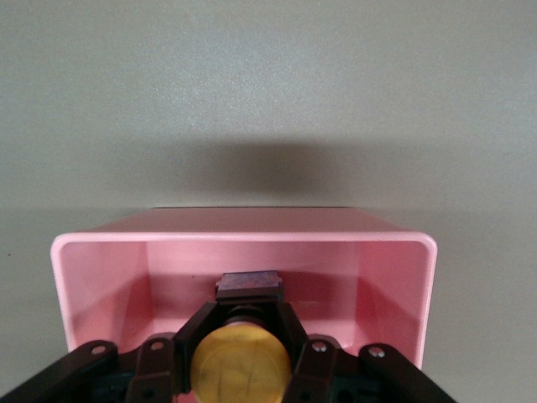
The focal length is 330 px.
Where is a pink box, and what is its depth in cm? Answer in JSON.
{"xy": [135, 274], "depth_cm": 17.7}
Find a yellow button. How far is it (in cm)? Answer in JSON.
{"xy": [241, 364], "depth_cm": 12.0}
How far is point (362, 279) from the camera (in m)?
0.19
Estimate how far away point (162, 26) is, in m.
0.17
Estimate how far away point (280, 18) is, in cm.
16.8
